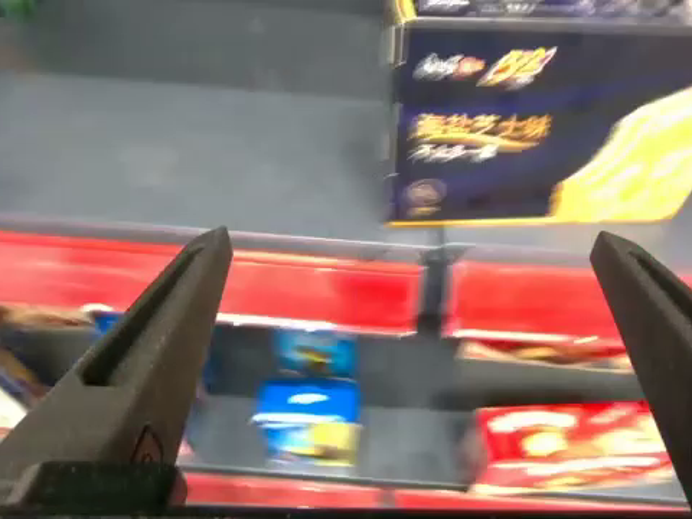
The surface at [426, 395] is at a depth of 60.7 cm.
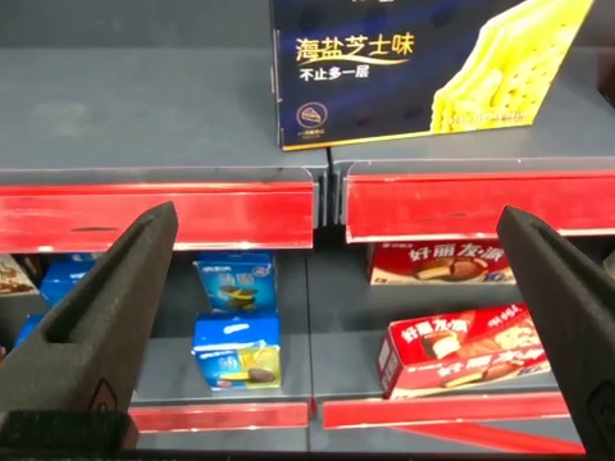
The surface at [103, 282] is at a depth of 9.1 cm.
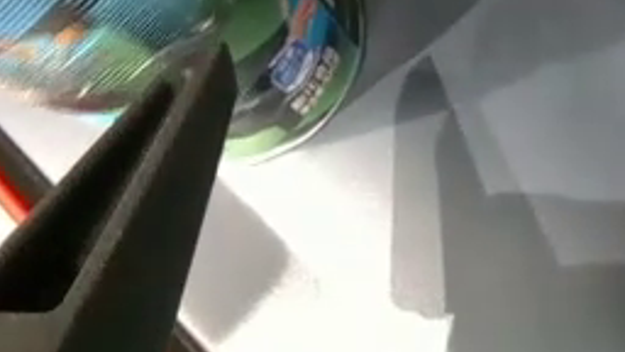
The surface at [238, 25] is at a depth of 14.9 cm.
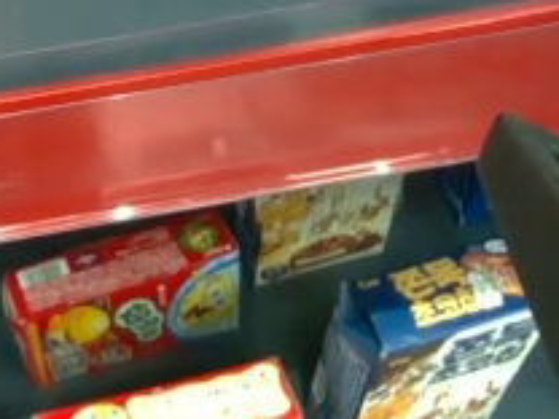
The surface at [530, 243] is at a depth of 12.3 cm.
